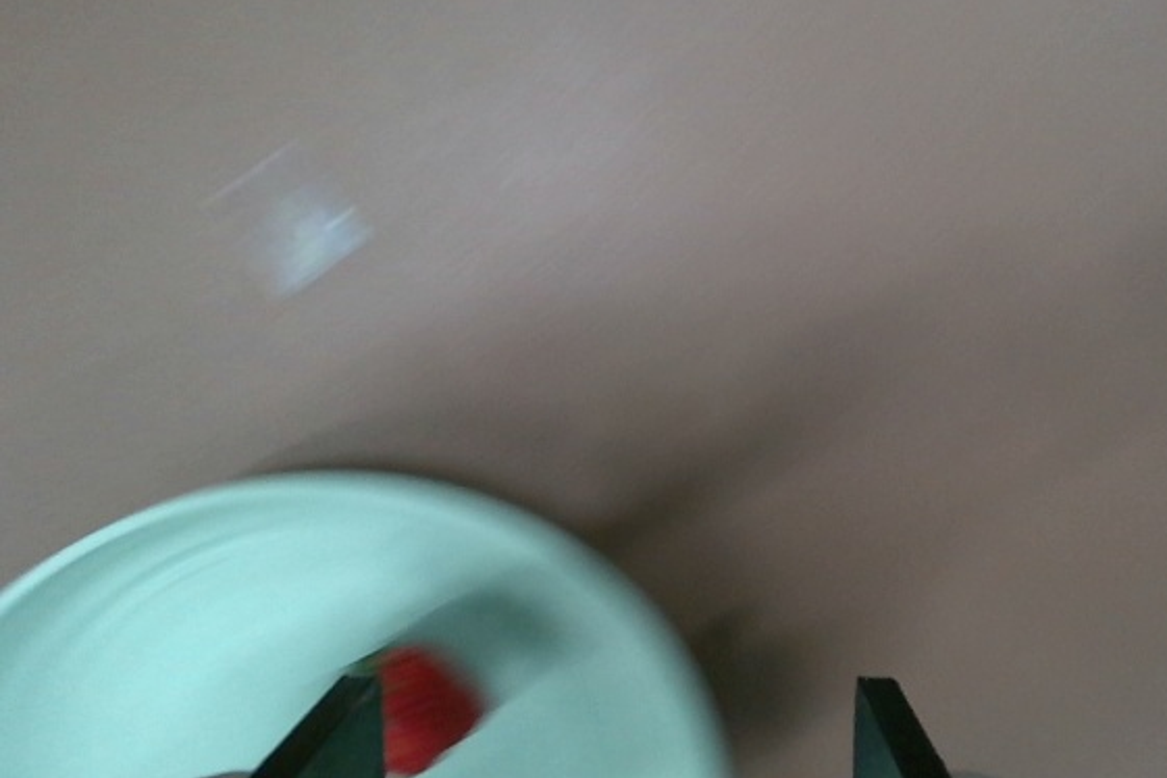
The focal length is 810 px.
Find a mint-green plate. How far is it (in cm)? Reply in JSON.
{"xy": [169, 645], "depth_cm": 19.9}
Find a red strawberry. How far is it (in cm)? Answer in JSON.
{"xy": [431, 708], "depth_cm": 19.4}
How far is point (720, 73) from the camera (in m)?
0.21
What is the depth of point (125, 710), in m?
0.20
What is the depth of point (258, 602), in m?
0.20
